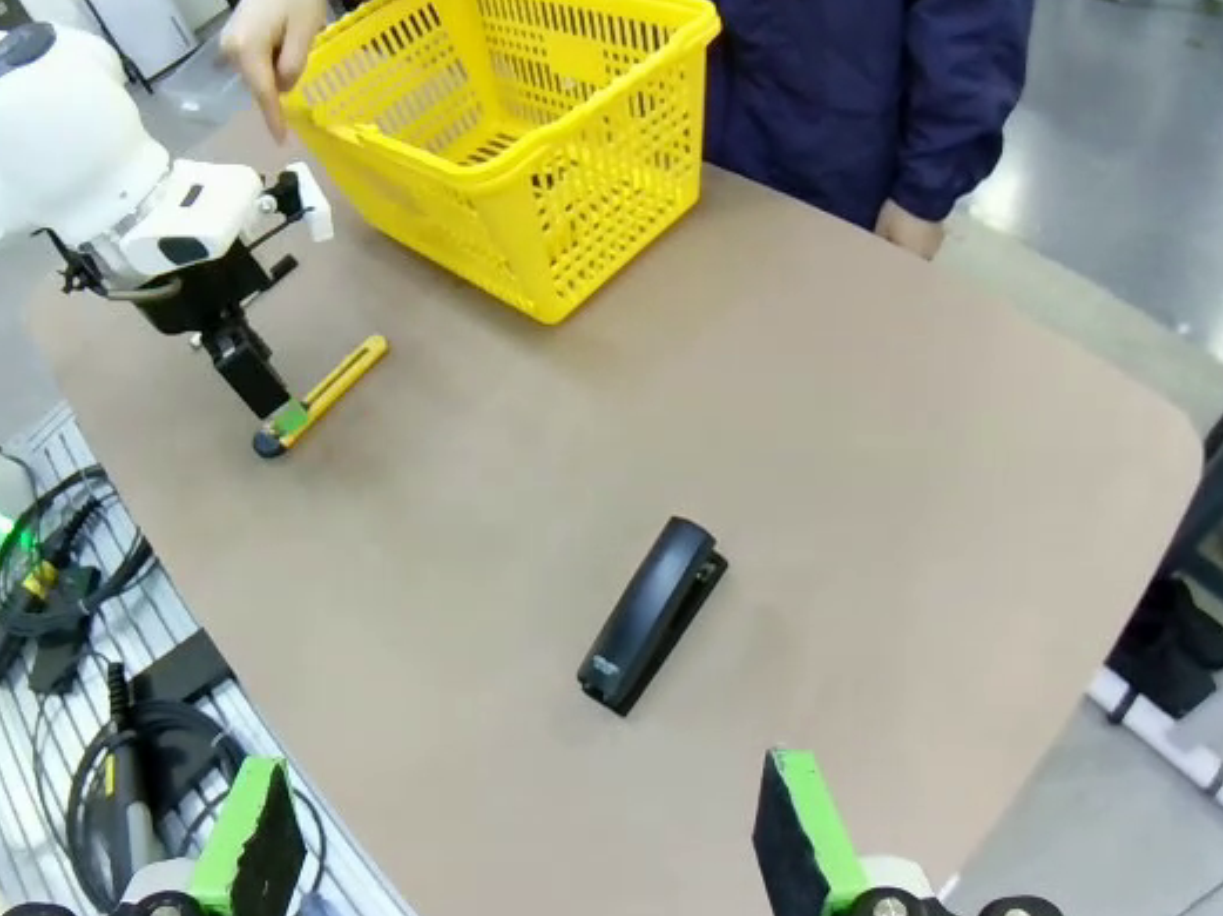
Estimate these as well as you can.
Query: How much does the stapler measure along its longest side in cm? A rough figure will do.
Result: That's around 12 cm.
